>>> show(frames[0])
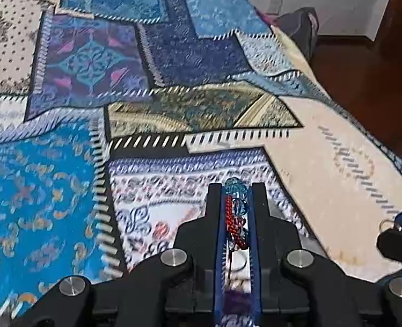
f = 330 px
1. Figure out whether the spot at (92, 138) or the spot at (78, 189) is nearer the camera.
The spot at (78, 189)
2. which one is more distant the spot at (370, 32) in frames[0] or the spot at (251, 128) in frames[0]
The spot at (370, 32) in frames[0]
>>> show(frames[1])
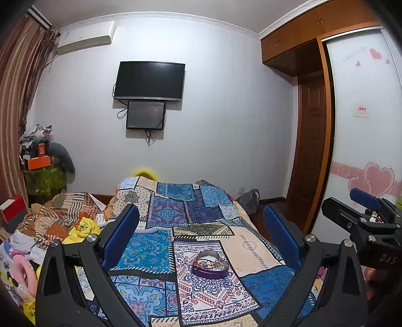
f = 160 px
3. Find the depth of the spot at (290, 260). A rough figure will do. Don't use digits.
Seven centimetres
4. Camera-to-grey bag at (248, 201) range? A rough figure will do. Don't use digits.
One hundred seventy centimetres
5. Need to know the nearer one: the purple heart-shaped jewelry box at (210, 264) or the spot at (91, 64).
The purple heart-shaped jewelry box at (210, 264)
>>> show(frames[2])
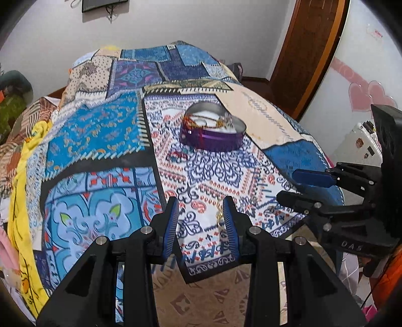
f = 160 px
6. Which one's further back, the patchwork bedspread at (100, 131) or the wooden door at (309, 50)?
The wooden door
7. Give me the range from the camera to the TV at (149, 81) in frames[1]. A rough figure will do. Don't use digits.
One hundred thirty-eight centimetres
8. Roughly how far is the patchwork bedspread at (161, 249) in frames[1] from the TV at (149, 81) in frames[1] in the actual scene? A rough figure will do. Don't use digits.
One hundred fifty-two centimetres
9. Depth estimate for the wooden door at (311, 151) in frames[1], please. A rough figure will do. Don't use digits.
One hundred sixty-nine centimetres
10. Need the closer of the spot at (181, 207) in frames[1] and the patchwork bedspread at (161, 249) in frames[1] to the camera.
The patchwork bedspread at (161, 249) in frames[1]
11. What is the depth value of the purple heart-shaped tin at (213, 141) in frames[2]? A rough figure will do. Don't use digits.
Twenty-one centimetres
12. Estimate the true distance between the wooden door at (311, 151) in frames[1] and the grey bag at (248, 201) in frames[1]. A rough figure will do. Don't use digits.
One hundred twelve centimetres
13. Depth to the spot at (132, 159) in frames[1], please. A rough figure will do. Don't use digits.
One hundred fifty-six centimetres
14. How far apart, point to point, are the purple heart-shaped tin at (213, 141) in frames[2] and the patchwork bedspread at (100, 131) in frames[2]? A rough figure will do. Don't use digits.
Twenty centimetres
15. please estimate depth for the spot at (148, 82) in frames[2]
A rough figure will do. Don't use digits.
Forty-six centimetres
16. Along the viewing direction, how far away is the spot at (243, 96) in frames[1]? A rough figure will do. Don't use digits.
One hundred seventy-five centimetres
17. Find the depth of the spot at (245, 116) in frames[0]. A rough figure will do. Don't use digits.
Forty centimetres
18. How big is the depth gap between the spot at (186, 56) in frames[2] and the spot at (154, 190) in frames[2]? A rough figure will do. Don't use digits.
Forty-five centimetres
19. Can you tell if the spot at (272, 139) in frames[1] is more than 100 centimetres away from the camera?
Yes
